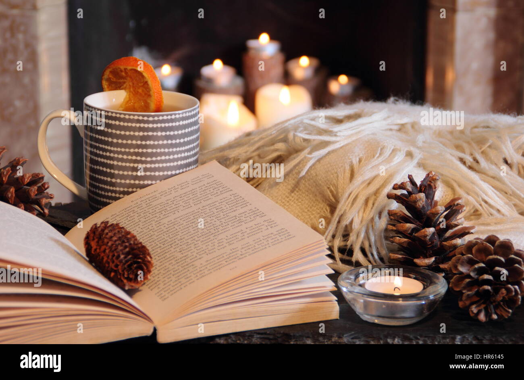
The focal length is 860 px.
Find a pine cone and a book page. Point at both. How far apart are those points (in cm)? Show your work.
Pine cone: at (426, 225), depth ≈ 57.3 cm
Book page: at (199, 234), depth ≈ 57.2 cm
Offset across the image ≈ 15.1 cm
Depth offset = 57.3 - 57.2 = 0.1 cm
Total distance = sqrt(offset across the image^2 + depth offset^2) = sqrt(15.1^2 + 0.1^2) = 15.1 cm
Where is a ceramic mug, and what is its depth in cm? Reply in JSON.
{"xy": [127, 145], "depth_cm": 63.1}
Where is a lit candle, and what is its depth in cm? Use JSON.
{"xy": [393, 285], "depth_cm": 53.9}
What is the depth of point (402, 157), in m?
0.64
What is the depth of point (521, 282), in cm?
51.8
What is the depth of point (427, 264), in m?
0.56
